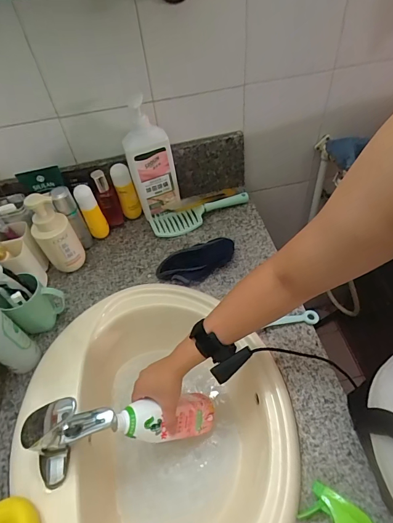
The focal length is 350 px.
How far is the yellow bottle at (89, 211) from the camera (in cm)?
82.0
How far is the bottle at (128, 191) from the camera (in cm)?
84.5
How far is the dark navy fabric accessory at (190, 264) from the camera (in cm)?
74.8
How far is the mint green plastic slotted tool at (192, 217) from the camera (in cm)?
85.4
